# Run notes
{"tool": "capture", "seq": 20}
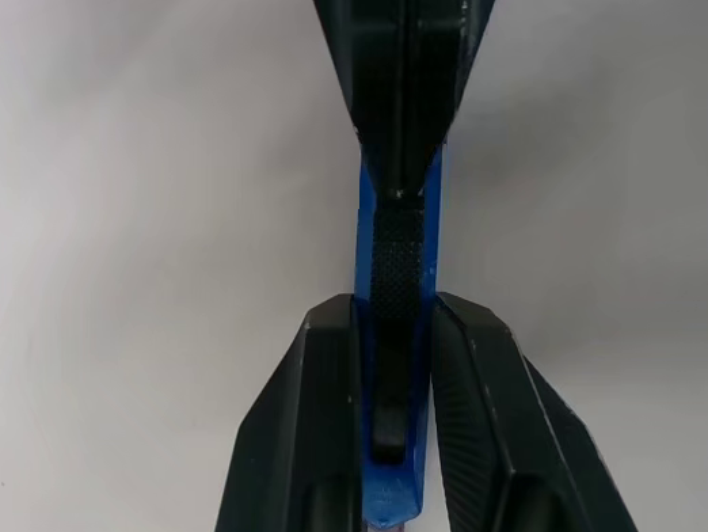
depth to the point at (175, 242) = 116 mm.
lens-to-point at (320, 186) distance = 106 mm.
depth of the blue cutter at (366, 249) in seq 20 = 92 mm.
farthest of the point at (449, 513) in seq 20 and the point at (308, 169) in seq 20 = The point at (308, 169) in seq 20.
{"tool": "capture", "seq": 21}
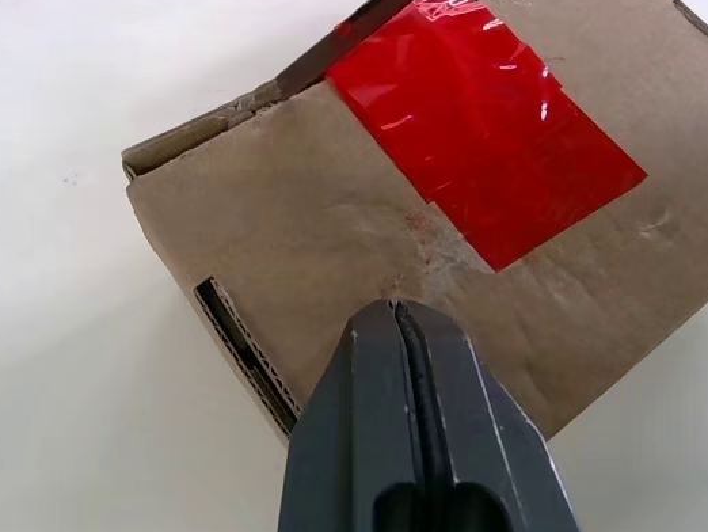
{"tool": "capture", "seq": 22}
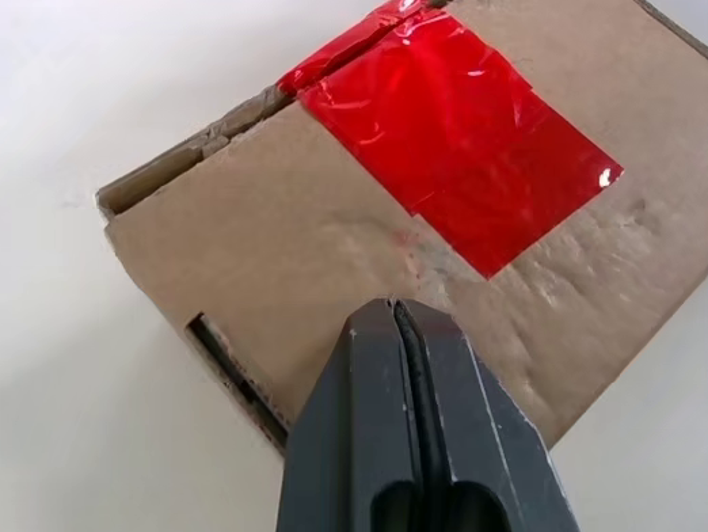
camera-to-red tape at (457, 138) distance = 118 mm.
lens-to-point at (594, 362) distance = 101 mm.
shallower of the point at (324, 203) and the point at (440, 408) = The point at (440, 408).
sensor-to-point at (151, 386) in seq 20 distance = 114 mm.
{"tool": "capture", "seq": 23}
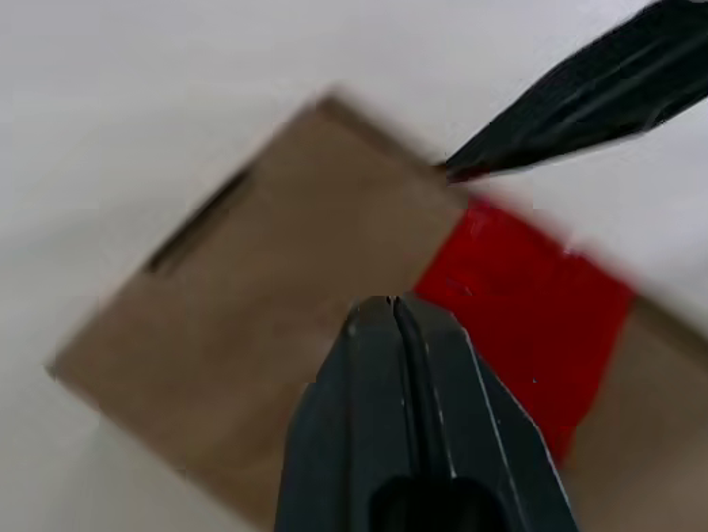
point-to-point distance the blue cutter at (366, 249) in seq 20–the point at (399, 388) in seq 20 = 24 mm.
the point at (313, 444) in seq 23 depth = 60 mm.
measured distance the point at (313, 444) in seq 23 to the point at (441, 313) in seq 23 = 30 mm.
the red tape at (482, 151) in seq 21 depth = 120 mm.
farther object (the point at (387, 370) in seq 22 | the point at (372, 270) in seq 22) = The point at (372, 270) in seq 22.
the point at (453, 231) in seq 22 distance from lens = 110 mm.
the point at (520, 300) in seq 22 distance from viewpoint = 105 mm.
